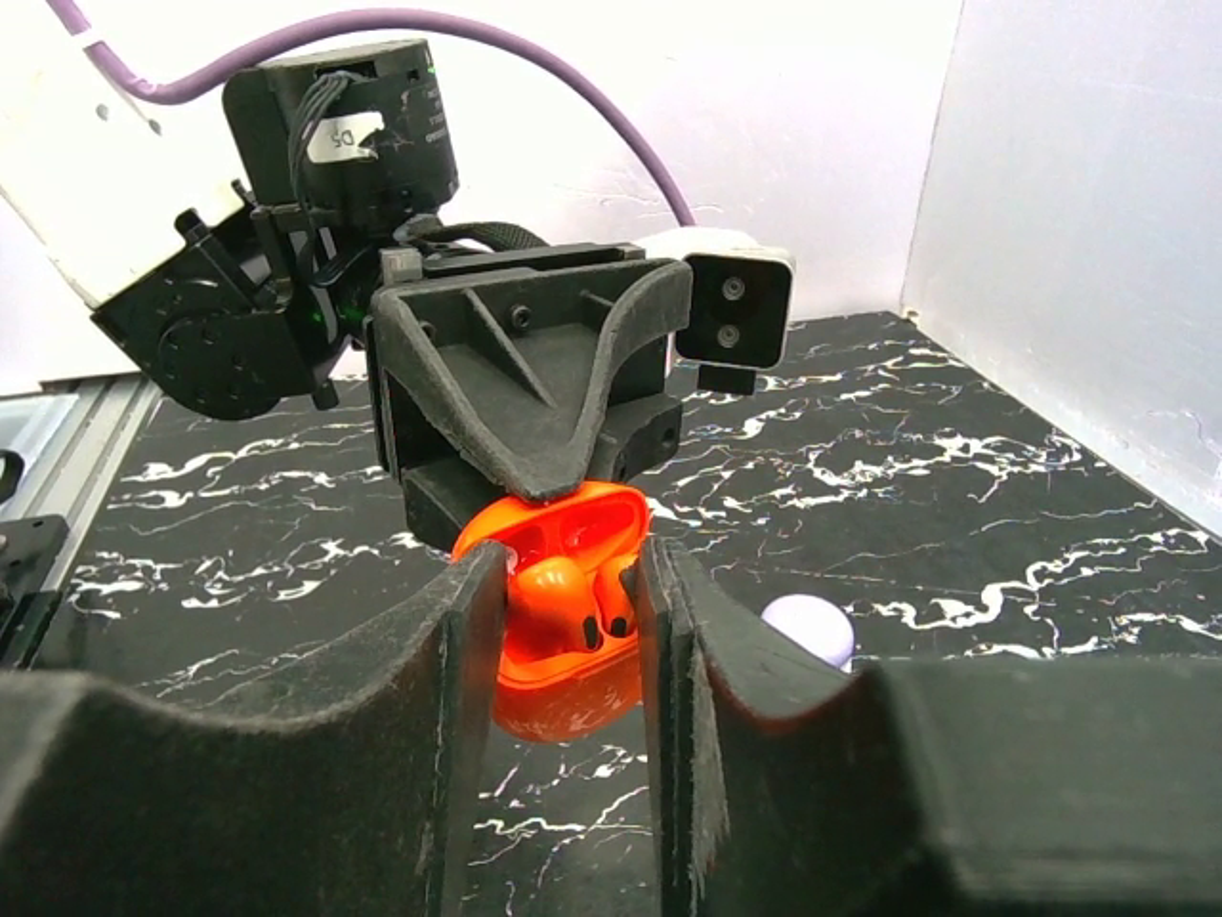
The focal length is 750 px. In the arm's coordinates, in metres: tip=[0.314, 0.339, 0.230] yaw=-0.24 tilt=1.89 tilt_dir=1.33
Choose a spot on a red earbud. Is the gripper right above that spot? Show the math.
Red earbud: pixel (552, 583)
Going straight down, the gripper lands at: (571, 553)
Gap right in the image: about -0.003 m
Gap up in the image: about -0.008 m
Image right, in the arm's axes = (cos(yaw), sin(yaw)) = (cos(-0.24), sin(-0.24)) = (0.971, -0.238)
Image up, in the arm's axes = (-sin(yaw), cos(yaw)) = (0.238, 0.971)
Move = gap right * image right + gap up * image up = -0.003 * (0.971, -0.238) + (-0.008) * (0.238, 0.971) = (-0.005, -0.007) m
Target = tip + move = (0.314, 0.339) + (-0.005, -0.007) = (0.309, 0.332) m
Length of the move = sqrt((-0.005)^2 + (-0.007)^2) = 0.009 m
Lined up (within 0.02 m)? 0.009 < 0.02, so yes
